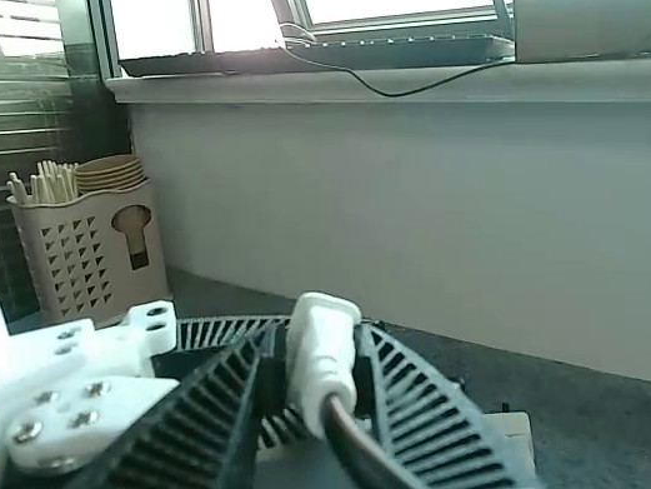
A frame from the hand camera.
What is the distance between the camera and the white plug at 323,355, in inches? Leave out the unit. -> 4.4
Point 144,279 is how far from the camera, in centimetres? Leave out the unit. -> 74.3
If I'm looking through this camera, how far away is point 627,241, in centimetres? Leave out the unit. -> 48.2
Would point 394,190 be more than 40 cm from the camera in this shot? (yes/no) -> yes
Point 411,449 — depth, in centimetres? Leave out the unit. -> 8.9
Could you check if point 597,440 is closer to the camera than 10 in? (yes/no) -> no
